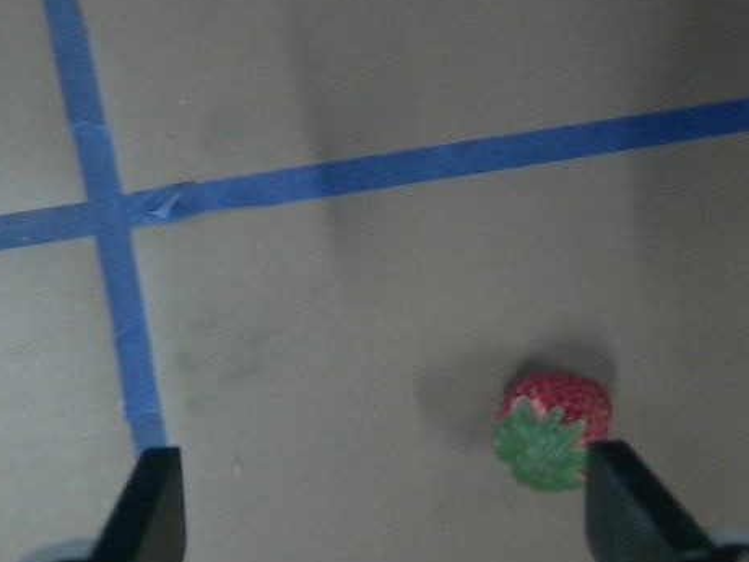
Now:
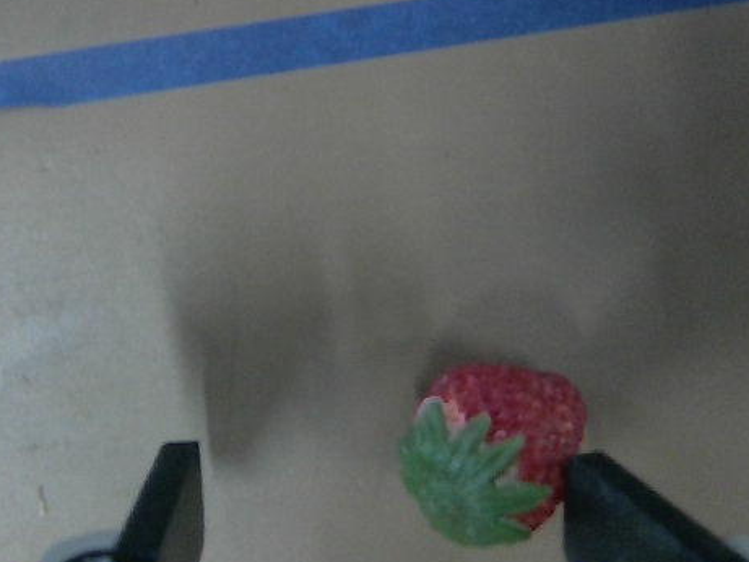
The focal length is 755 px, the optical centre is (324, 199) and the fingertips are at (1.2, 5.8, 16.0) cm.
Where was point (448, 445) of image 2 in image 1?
[537, 427]
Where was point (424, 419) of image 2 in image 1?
[518, 410]
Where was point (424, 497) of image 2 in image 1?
[520, 461]
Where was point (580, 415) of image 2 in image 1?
[609, 406]
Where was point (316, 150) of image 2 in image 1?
[434, 233]
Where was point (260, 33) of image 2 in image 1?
[400, 158]
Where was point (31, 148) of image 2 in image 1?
[246, 234]
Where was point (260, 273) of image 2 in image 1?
[393, 314]
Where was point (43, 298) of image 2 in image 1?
[247, 331]
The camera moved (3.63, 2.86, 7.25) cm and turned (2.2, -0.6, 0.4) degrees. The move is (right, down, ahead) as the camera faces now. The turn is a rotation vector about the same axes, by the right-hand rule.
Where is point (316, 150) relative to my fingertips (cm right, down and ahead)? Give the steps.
Same point in image 1: (434, 233)
Lens distortion: small
Corrected for the turn = (434, 233) rotated by (-2.2, 0.6, -0.4) degrees = (443, 261)
Disparity in x = 443 - 316 = 127 px
Pixels from centre = 443 - 324 = 119 px
Depth = (focal length × move right - pixels from centre × move ahead) / disparity = (755 × 3.63 - 119 × 7.25) / 127 = (2740.65 - 862.75) / 127 = 1877.9 / 127 = 14.8 cm
Right of the camera = (x - centre x) × depth / focal length = (316 - 324) × 14.8 / 755 = -0.2 cm
Down from the camera = (y - centre y) × depth / focal length = (150 - 199) × 14.8 / 755 = -1.0 cm
From the fingertips = (right, down, depth) - fingertips = (-0.2, -1.0, 14.8) - (1.2, 5.8, 16.0) = (-1.4, -6.8, -1.2) cm
Is that point where the fingertips would close? no
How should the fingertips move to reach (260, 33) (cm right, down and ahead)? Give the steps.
Same point in image 1: (400, 158)
Lens distortion: small
Corrected for the turn = (400, 158) rotated by (-2.2, 0.6, -0.4) degrees = (408, 186)
Disparity in y = 186 - 33 = 153 px
Pixels from centre = 186 - 199 = -13 px
Depth = (focal length × move down - pixels from centre × move ahead) / disparity = (755 × 2.86 - (-13) × 7.25) / 153 = (2159.3 - (-94.25)) / 153 = 2253.55 / 153 = 14.7 cm
Right of the camera = (x - centre x) × depth / focal length = (260 - 324) × 14.7 / 755 = -1.2 cm
Down from the camera = (y - centre y) × depth / focal length = (33 - 199) × 14.7 / 755 = -3.2 cm
From the fingertips = (right, down, depth) - fingertips = (-1.2, -3.2, 14.7) - (1.2, 5.8, 16.0) = (-2.4, -9.0, -1.3) cm
Is that point where the fingertips would close? no
